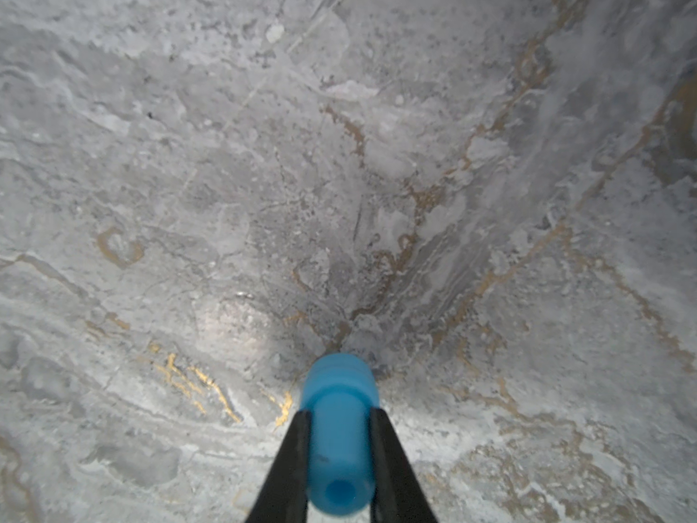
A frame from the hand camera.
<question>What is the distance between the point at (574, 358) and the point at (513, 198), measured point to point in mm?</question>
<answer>53</answer>
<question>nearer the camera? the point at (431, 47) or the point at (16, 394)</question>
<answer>point at (431, 47)</answer>
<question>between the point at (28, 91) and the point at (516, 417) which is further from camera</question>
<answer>point at (516, 417)</answer>
